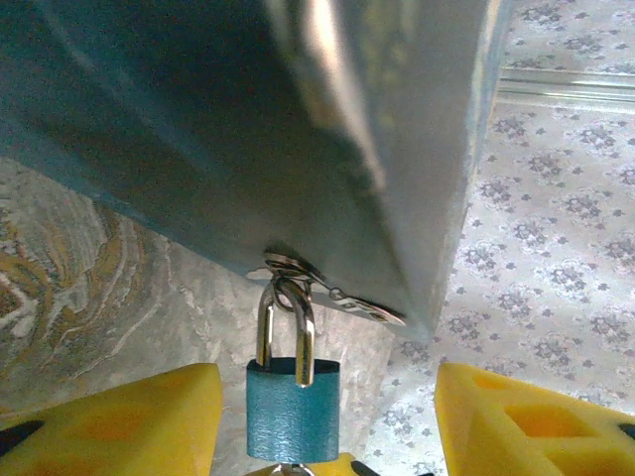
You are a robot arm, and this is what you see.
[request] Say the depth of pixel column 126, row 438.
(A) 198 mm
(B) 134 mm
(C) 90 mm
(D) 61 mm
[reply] D
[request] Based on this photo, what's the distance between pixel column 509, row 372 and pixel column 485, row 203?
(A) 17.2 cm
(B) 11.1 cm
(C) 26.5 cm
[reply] C
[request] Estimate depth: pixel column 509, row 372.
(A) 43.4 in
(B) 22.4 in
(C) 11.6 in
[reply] B
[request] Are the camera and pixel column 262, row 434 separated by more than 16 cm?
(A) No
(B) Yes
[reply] A
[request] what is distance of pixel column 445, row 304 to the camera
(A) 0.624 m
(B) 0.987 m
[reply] A
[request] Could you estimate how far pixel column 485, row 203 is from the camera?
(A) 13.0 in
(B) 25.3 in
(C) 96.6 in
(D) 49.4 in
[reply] B
